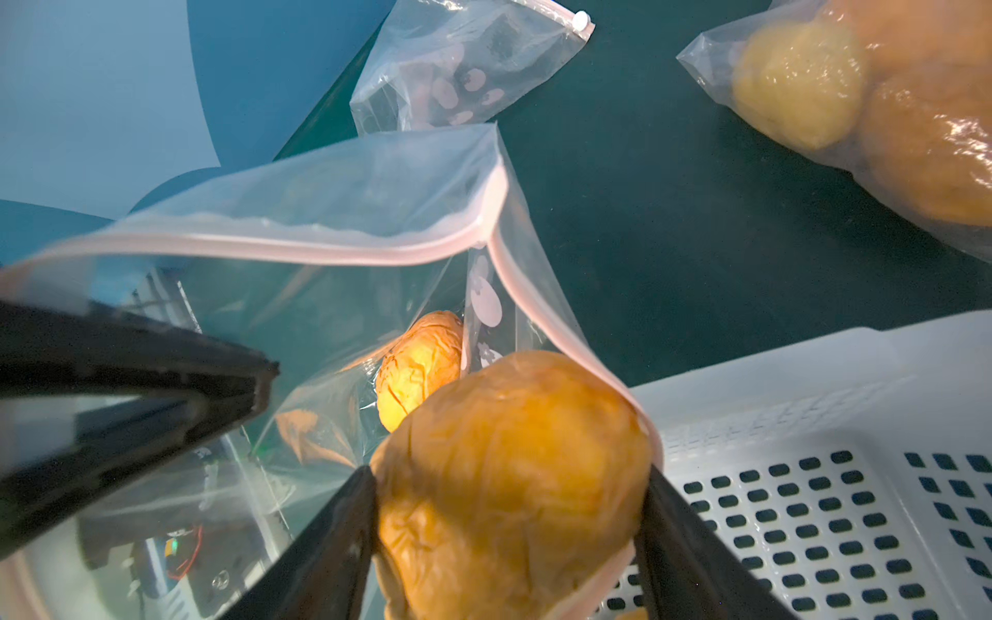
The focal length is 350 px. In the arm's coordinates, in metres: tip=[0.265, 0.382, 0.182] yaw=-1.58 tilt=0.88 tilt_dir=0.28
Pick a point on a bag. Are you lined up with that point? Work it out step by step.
Bag: pixel (859, 80)
Where the gripper would land if it went straight down: (498, 492)
Gap right in the picture: about 0.180 m
Gap up in the picture: about 0.189 m
Picture right, in the arm's axes = (cos(yaw), sin(yaw)) = (cos(-1.58), sin(-1.58)) = (-0.009, -1.000)
Picture up, in the arm's axes = (-sin(yaw), cos(yaw)) = (1.000, -0.009)
Move = gap right * picture right + gap up * picture up = 0.180 * (-0.009, -1.000) + 0.189 * (1.000, -0.009) = (0.187, -0.182) m
Target = tip + move = (0.265, 0.382) + (0.187, -0.182) = (0.452, 0.200) m
Distance to move = sqrt(0.187^2 + (-0.182)^2) = 0.261 m
Lined up (within 0.02 m)? 0.261 >= 0.02, so no
